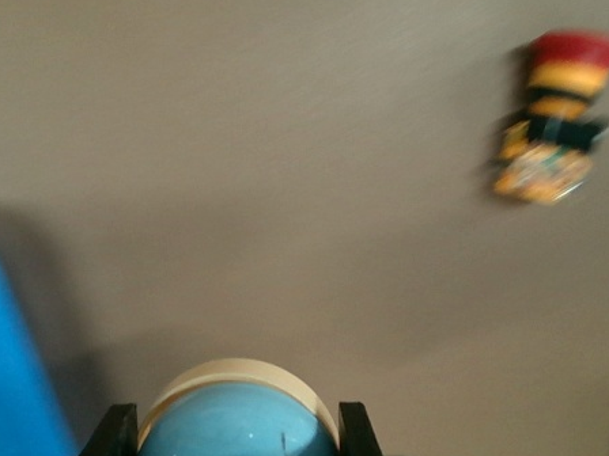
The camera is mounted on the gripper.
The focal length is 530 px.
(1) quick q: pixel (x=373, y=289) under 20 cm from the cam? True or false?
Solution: False.
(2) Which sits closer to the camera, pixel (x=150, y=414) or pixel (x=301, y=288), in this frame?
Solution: Pixel (x=150, y=414).
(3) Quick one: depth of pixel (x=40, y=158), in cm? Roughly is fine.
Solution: 25 cm.
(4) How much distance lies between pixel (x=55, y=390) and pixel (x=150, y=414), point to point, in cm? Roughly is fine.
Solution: 15 cm.
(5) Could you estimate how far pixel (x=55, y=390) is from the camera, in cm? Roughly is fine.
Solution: 27 cm.
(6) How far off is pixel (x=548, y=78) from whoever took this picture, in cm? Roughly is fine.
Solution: 25 cm.
